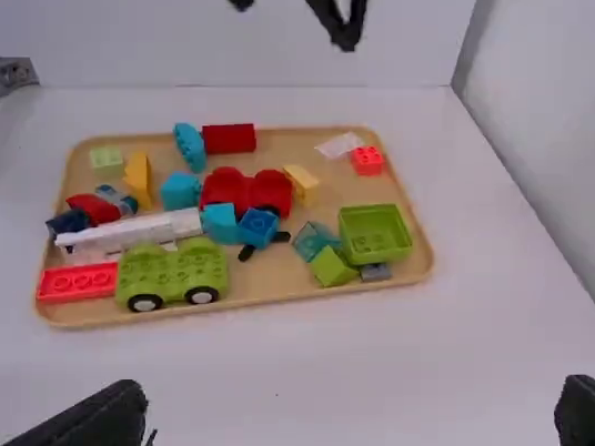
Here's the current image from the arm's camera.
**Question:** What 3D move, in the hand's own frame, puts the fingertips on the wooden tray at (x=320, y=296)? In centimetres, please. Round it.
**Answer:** left 3, down 16, forward 29

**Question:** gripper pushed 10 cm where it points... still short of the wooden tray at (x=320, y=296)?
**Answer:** yep

